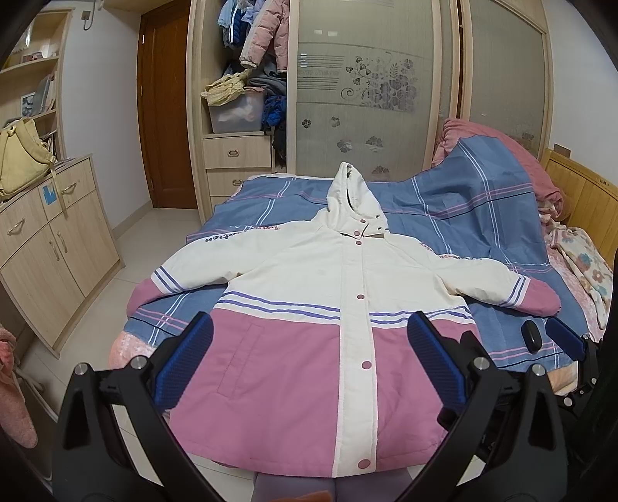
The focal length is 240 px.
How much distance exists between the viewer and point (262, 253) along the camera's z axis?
0.548 metres

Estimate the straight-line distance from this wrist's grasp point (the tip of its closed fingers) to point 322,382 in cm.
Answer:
23.2

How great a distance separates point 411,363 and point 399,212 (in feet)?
2.161

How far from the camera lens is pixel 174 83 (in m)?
1.341

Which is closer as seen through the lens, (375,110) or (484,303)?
(484,303)

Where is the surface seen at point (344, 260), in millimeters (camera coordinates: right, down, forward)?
(82, 34, 556)

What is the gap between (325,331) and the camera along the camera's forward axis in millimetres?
382

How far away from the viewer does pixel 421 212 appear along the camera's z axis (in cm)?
86.7

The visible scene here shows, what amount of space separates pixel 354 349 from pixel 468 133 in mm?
1035

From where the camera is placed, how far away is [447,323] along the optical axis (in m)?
0.375

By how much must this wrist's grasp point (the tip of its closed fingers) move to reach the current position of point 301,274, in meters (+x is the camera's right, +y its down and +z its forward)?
(-0.017, 0.026, 0.373)

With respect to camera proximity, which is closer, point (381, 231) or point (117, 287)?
point (381, 231)

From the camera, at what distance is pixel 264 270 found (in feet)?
1.627

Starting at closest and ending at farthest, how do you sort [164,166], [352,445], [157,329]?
1. [352,445]
2. [157,329]
3. [164,166]

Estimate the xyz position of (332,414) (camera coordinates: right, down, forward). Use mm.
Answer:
(31, 222, 254)

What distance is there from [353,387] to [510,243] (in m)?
0.837

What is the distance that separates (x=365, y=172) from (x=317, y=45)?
2.490ft

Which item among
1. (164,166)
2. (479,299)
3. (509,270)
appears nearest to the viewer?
(479,299)

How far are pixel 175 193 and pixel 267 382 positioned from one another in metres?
2.111

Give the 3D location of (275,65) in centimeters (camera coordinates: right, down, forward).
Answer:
(-19.8, -104.6, 108.0)

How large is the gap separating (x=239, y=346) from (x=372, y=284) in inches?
11.76

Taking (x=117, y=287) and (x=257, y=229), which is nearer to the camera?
(x=257, y=229)

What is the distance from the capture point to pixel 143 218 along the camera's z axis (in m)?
1.852

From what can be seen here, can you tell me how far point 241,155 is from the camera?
4.211ft

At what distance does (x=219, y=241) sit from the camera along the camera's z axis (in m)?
0.590

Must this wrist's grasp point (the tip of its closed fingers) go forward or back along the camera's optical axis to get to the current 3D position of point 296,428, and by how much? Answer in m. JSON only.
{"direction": "forward", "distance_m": 0.109}

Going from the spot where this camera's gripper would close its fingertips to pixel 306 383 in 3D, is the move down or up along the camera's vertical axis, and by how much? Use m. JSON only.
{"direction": "down", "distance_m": 0.160}
